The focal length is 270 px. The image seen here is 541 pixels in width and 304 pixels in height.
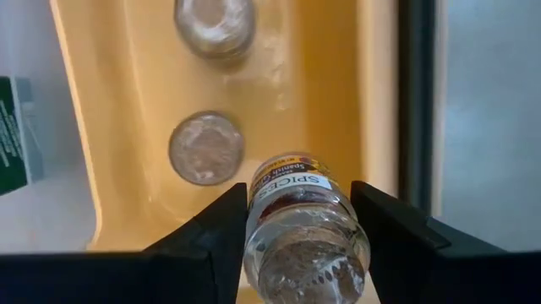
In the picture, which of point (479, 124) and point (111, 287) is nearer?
point (111, 287)

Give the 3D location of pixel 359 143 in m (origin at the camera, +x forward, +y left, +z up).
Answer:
(0.149, -0.048, 0.005)

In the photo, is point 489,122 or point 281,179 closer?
point 281,179

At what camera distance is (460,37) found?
195mm

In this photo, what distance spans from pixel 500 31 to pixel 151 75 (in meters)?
0.251

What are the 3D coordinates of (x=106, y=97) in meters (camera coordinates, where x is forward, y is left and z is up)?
(0.155, 0.095, 0.031)

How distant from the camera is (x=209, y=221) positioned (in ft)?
0.240

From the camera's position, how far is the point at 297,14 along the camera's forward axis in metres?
0.178

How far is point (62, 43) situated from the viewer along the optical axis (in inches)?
5.08

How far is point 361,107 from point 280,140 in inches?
2.58

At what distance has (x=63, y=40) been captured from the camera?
12.9 centimetres

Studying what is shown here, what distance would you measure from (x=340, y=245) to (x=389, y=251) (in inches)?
0.69

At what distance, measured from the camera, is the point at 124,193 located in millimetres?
167

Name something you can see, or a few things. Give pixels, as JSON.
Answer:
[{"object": "small glass jar", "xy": [301, 228]}]

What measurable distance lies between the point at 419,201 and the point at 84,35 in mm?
241

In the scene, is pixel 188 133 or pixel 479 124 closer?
pixel 188 133

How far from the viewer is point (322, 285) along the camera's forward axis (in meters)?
0.066

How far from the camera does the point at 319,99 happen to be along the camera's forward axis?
175mm
